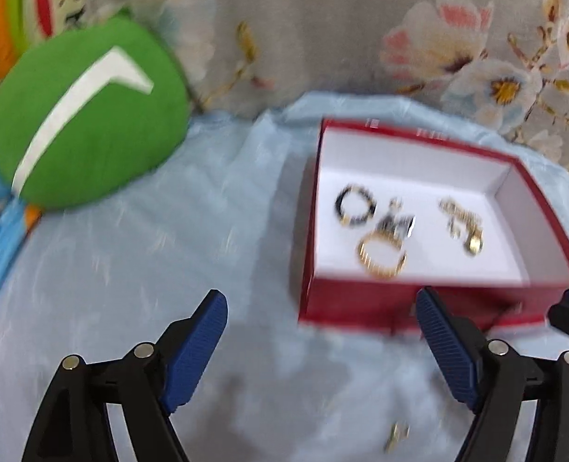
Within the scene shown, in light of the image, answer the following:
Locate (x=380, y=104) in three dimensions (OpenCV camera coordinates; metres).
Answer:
(0.151, -0.204, 0.412)

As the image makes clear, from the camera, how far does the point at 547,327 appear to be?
23.8 centimetres

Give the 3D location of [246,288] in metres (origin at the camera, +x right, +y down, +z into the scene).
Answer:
(-0.040, 0.059, 0.292)

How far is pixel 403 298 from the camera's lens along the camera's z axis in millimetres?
217

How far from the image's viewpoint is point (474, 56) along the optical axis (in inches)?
13.21

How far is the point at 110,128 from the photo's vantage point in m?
0.340

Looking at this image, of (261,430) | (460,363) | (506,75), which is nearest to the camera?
(460,363)

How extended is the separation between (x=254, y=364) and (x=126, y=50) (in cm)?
46.5

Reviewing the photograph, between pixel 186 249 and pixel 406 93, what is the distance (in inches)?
17.18

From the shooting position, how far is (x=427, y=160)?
37.7cm

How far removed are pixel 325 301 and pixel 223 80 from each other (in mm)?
404

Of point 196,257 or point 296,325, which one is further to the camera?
point 196,257

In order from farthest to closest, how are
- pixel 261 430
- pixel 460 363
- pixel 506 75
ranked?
pixel 506 75 > pixel 261 430 > pixel 460 363

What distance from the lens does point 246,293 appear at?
288 millimetres

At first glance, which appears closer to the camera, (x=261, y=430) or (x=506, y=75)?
(x=261, y=430)

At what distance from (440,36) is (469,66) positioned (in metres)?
0.083

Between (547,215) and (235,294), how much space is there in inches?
16.28

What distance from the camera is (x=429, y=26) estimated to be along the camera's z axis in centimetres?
31.3

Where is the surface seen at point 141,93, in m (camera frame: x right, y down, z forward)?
(-0.223, -0.201, 0.362)

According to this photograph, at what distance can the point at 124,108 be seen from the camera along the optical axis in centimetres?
34.7

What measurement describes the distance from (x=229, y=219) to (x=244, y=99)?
0.249 metres

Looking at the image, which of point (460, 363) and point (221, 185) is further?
point (221, 185)

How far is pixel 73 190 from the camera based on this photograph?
1.089 feet
